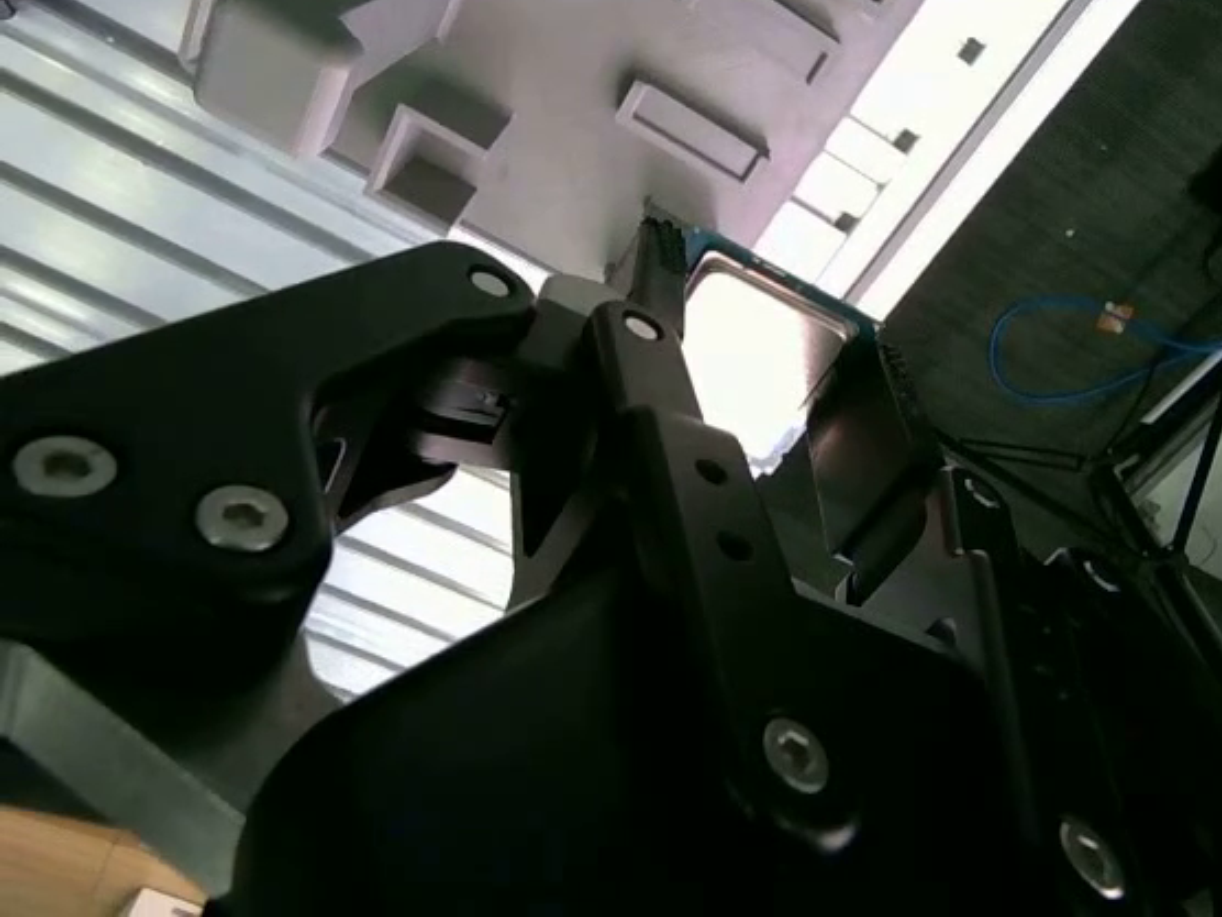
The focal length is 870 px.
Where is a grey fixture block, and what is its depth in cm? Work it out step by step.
Position in the image: (651, 113)
Edge pixels: (624, 98), (753, 174)
Size in pixels = √((753 − 624)² + (174 − 98)²) = 150 px
Physical size ≈ 5.5 cm
Distance from the camera = focal length × physical size / size in pixels = 870 × 5.5 / 150 = 31.9 cm
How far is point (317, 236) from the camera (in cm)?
36.6
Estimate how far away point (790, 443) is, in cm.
16.1
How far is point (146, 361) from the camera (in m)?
0.073
